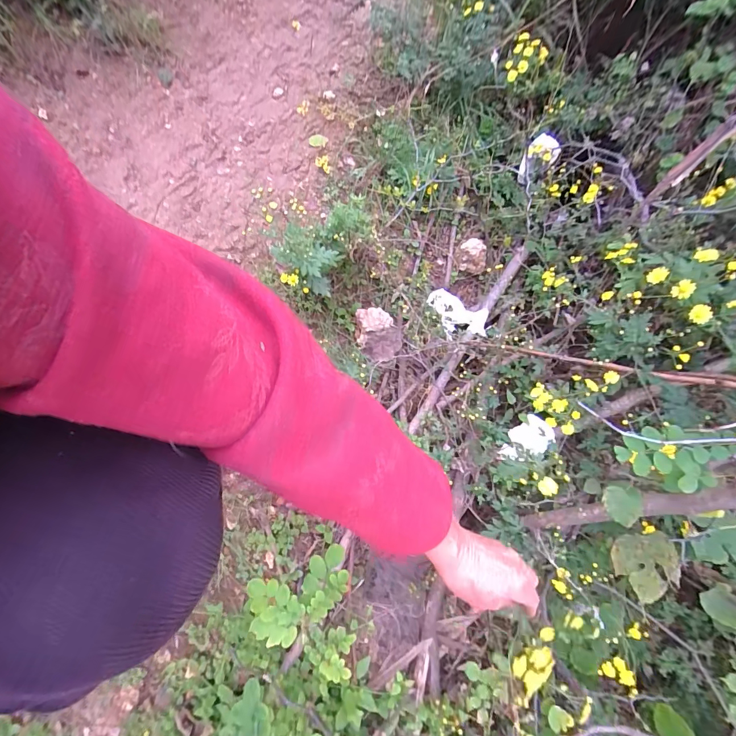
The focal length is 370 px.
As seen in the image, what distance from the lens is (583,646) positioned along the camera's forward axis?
26.94 inches

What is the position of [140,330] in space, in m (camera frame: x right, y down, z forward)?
(-0.096, -0.016, 0.158)

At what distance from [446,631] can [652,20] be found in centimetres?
105.4

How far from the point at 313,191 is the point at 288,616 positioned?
69.6 cm

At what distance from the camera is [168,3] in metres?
0.766

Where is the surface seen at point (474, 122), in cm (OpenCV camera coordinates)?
(22.6, -52.4, 79.4)

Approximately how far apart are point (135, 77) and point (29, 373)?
0.877 metres

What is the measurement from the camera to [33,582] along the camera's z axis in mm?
154

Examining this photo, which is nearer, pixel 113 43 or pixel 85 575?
pixel 85 575

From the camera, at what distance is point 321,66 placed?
2.714 feet

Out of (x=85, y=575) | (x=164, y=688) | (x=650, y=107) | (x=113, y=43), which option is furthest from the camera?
(x=113, y=43)

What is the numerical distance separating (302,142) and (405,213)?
0.832 ft

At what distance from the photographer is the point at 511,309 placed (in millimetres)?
688

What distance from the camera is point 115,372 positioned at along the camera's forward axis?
156 millimetres

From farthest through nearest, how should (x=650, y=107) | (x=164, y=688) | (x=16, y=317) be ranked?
1. (x=650, y=107)
2. (x=164, y=688)
3. (x=16, y=317)

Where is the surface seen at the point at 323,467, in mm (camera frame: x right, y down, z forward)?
(-30, 67, 252)

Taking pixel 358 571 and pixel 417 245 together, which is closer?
pixel 358 571

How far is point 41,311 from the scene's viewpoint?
5.31 inches

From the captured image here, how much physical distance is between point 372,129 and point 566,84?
41.4 centimetres

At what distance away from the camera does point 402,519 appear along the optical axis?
12.13 inches

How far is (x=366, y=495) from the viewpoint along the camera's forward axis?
276 mm

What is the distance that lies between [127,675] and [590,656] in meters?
0.746
